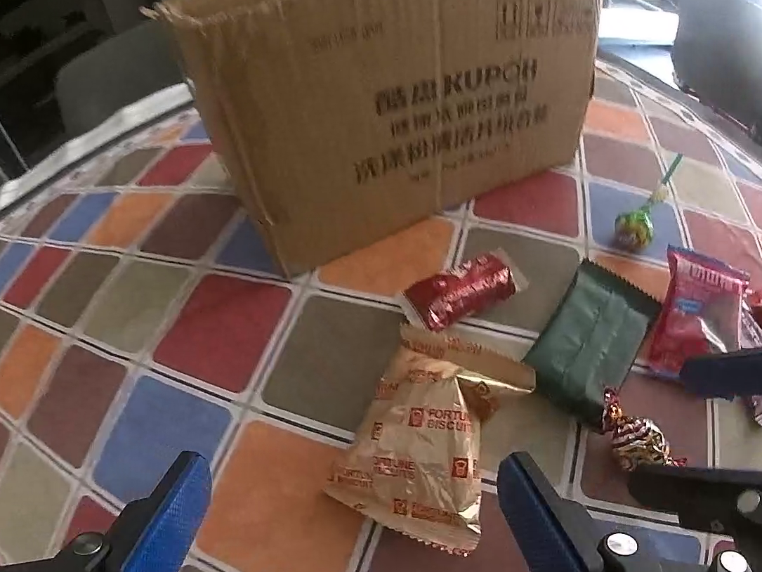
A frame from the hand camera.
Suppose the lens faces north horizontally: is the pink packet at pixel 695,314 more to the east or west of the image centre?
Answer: east
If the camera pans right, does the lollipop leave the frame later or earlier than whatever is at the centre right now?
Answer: later
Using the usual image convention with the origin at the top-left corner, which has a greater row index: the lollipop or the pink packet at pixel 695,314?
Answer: the pink packet
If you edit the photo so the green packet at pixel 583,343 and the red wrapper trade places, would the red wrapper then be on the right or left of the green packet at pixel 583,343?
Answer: right
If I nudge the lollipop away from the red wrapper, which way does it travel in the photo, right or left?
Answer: right
